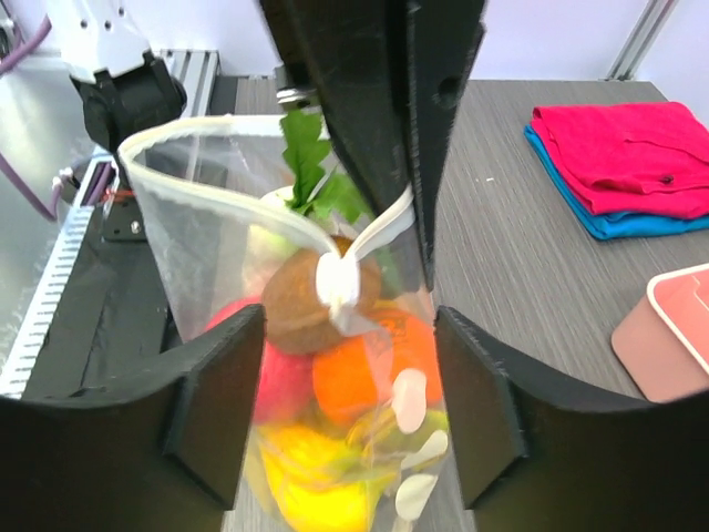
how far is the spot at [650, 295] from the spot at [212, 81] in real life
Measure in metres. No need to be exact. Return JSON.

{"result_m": 0.64}

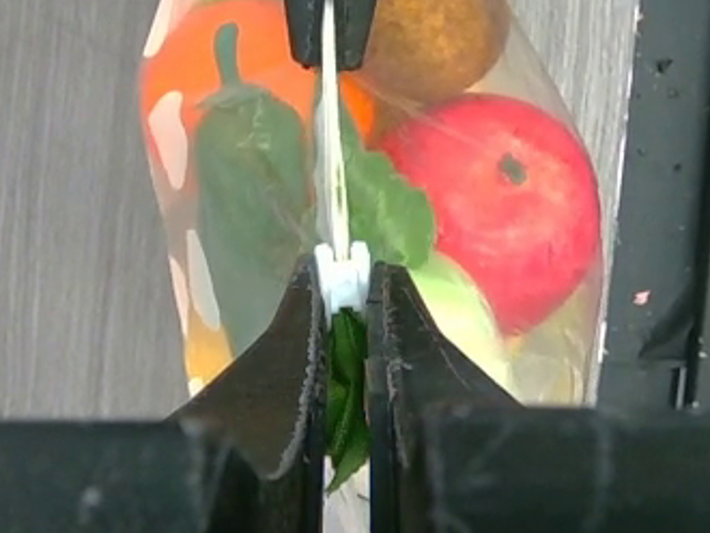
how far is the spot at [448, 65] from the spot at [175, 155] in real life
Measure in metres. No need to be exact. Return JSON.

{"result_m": 0.08}

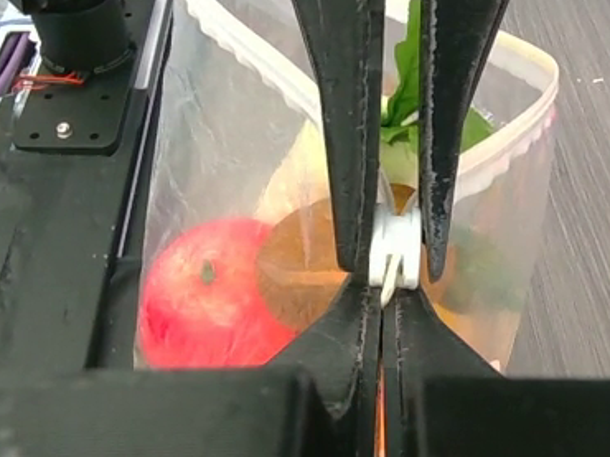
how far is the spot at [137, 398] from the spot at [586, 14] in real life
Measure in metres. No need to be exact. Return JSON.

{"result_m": 0.65}

